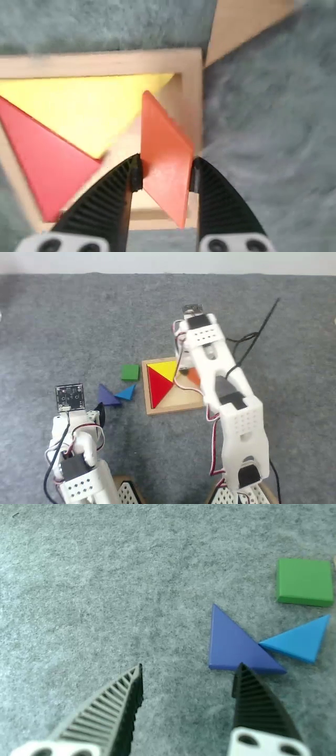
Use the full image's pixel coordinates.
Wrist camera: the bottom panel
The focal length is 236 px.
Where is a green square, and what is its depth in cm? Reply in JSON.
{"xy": [304, 580], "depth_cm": 14.7}
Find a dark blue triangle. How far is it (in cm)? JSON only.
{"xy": [231, 645], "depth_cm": 14.0}
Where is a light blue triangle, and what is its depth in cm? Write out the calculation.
Pixel: (299, 641)
Endpoints: (293, 628), (308, 662)
Apparent size = sqrt((308 - 293)^2 + (662 - 628)^2) = 37 px
Real size ≈ 2.0 cm
Depth = focal length * real size / apparent size = 236 * 2.0 / 37 = 12.8 cm
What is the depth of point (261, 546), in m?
0.170
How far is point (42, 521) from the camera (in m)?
0.233
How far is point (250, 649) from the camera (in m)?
0.137
